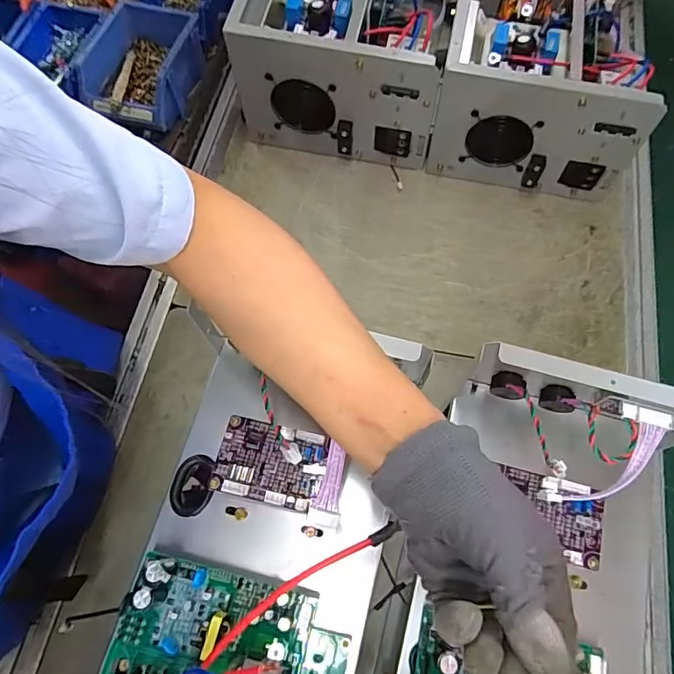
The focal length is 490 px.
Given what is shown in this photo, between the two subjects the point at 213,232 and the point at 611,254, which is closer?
the point at 213,232

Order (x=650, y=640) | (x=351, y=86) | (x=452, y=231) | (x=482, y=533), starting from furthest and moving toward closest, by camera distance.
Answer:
(x=452, y=231)
(x=351, y=86)
(x=650, y=640)
(x=482, y=533)

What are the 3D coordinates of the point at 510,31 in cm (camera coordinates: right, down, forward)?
(23.2, -40.4, 63.0)

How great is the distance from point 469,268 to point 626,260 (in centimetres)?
23.2

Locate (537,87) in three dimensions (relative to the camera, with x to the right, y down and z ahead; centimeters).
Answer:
(23.9, -29.5, 56.1)

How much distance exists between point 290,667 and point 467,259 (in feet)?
1.72

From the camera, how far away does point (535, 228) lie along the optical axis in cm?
69.2

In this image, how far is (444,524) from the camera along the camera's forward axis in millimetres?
247

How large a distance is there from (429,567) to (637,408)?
0.19 metres

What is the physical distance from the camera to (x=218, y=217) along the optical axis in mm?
298

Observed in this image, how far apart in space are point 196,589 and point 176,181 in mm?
280

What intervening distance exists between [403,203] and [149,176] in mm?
497

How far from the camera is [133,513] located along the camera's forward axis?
572mm

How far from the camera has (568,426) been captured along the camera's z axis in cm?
45.3

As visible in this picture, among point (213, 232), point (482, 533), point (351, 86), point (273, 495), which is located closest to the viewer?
point (482, 533)

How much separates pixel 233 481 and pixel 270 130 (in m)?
0.54

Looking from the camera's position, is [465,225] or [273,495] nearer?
[273,495]

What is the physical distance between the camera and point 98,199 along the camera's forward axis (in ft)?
0.82

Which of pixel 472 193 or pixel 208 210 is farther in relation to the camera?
pixel 472 193

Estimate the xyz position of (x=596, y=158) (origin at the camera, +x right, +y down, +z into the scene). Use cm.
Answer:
(34.8, -23.8, 62.5)

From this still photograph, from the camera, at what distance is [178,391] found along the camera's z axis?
631 millimetres

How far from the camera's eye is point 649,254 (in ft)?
2.29

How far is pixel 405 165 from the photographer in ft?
2.38
